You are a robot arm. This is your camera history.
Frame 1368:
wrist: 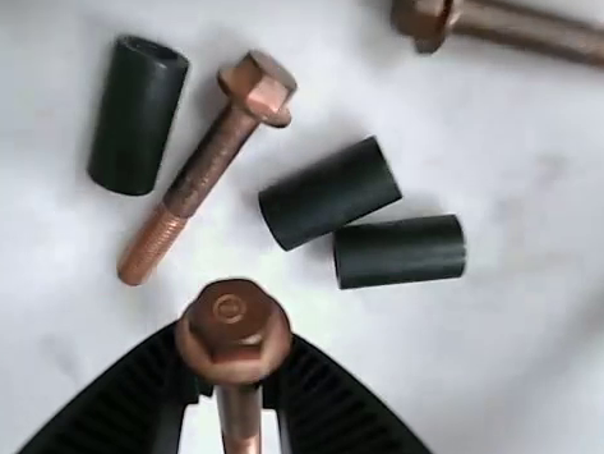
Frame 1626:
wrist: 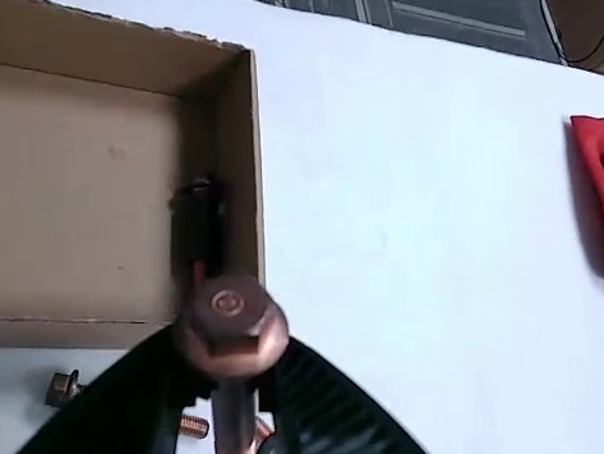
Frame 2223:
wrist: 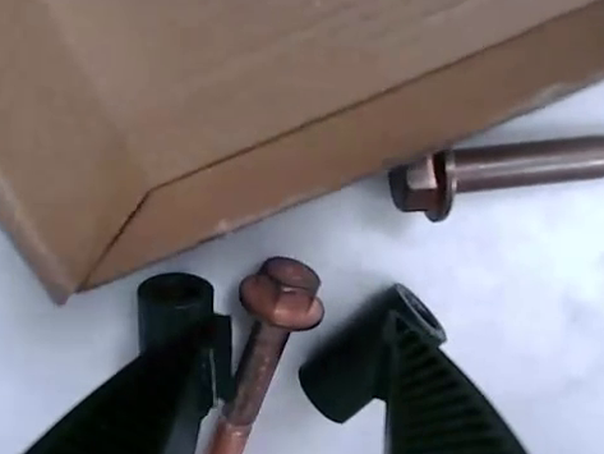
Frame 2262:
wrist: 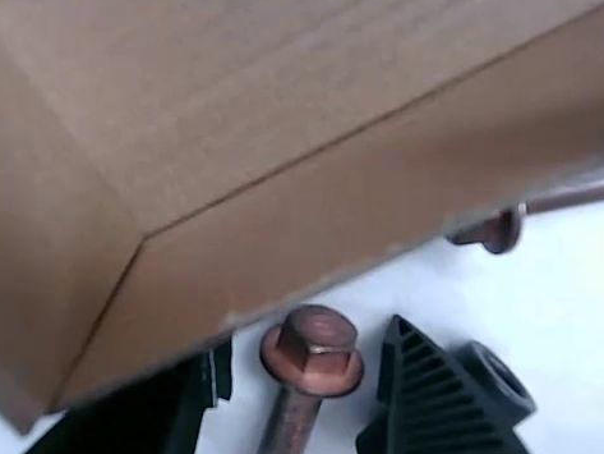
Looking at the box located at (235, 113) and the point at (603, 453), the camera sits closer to the box located at (235, 113).
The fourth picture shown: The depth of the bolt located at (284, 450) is 13 cm.
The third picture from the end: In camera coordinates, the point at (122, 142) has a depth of 34 cm.
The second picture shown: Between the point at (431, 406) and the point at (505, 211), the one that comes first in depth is the point at (431, 406).
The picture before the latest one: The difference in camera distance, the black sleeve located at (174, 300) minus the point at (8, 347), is -2 cm.
